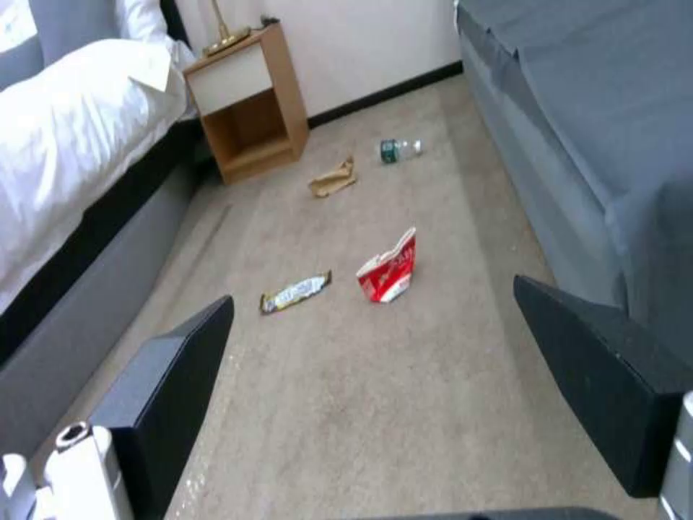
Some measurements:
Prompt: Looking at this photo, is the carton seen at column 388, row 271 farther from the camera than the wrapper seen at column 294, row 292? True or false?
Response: false

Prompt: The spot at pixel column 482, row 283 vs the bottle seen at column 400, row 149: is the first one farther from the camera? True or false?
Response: false

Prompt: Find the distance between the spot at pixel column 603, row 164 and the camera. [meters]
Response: Roughly 0.408 meters.

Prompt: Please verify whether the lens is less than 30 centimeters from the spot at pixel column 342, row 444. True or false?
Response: false

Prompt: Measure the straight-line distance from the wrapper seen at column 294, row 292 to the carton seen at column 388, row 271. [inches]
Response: About 11.2 inches.

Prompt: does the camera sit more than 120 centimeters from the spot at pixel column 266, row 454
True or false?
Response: false

